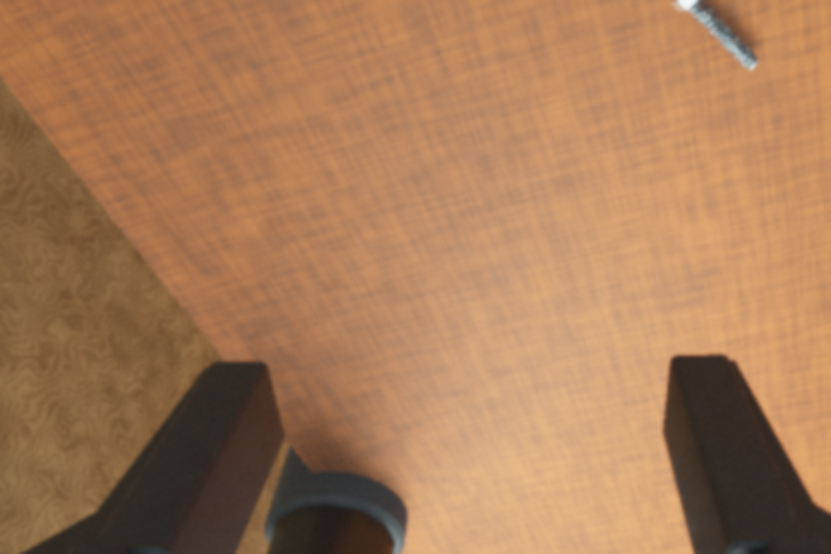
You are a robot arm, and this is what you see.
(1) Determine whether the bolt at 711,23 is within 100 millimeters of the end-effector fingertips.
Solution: No
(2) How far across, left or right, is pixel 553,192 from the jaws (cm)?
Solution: Right by 2.3 centimeters
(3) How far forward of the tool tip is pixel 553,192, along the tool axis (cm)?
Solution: ~20.2 centimeters
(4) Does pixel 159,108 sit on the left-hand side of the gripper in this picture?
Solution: Yes
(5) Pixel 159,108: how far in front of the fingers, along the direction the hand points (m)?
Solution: ~0.195 meters
